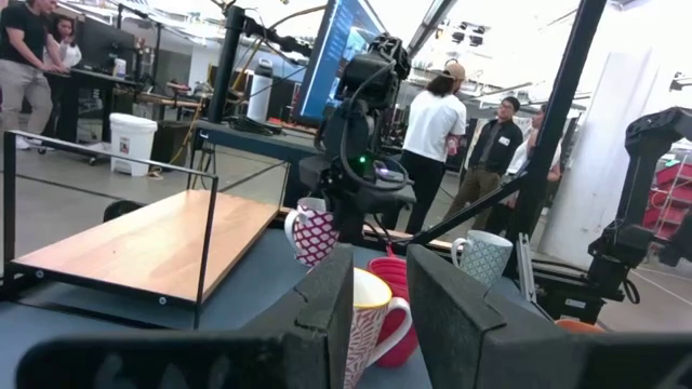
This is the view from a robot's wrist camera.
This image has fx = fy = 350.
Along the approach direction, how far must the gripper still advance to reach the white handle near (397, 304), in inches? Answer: Roughly 7.7 in ahead of the tips.
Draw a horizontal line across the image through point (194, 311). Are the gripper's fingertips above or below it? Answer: The gripper's fingertips appear above point (194, 311) in the image.
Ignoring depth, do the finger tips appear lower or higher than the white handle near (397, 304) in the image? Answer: In the image, the finger tips appear higher than the white handle near (397, 304).
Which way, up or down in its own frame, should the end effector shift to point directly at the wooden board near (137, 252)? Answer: It's down.
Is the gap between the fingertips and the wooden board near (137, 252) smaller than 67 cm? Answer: yes
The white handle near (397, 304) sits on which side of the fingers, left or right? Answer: Confirmed: right.
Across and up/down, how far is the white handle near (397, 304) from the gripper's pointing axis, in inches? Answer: It's 1.5 in right and 6.4 in down.
